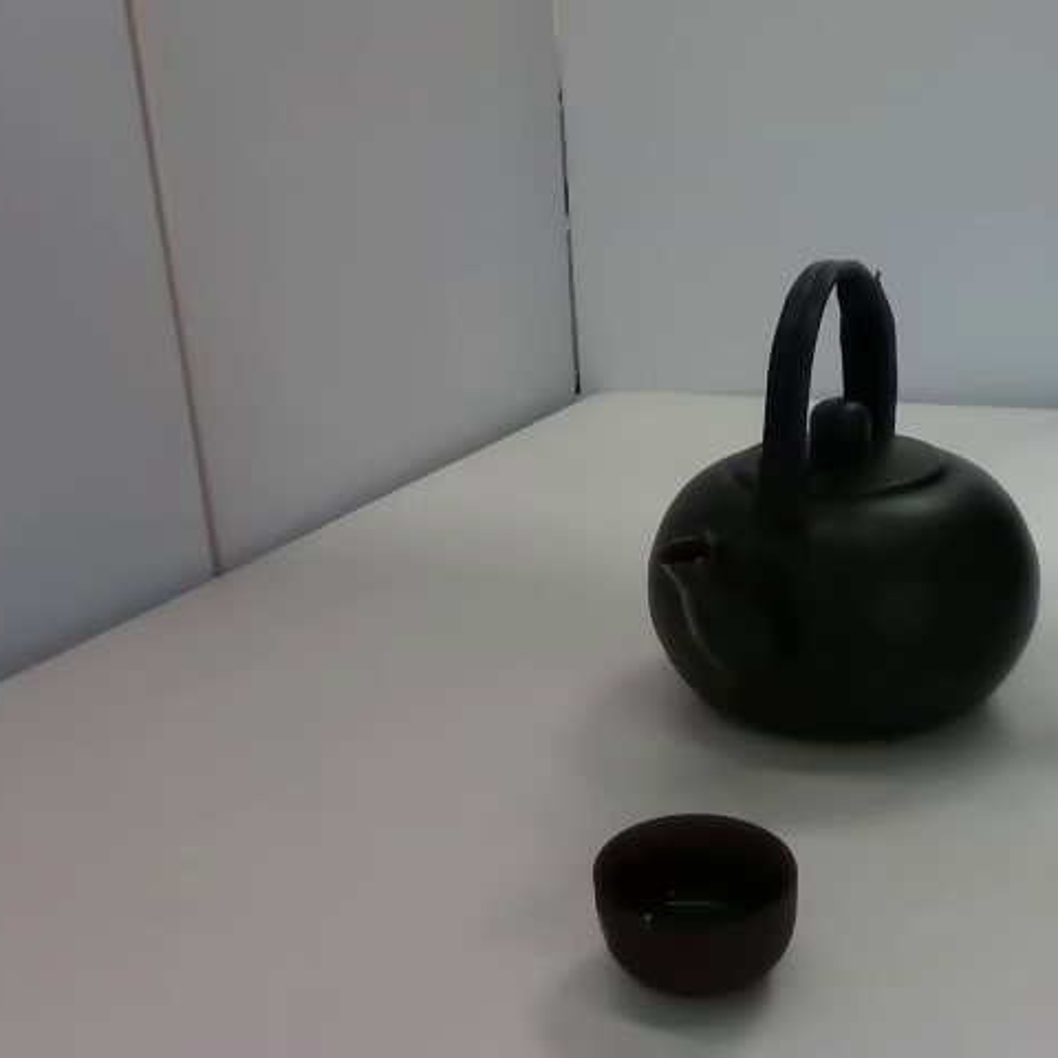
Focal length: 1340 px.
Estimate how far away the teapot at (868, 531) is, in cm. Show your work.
True size ~ 11.6 cm
Edges: (733, 456), (1033, 624)
Size in the image = sqrt((1033 - 733)**2 + (624 - 456)**2) = 344 px
Depth = focal length * true size / size in the image = 1340 * 11.6 / 344 = 45.2 cm
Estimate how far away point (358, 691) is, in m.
0.525
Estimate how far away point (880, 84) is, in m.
0.846
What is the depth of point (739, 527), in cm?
43.8
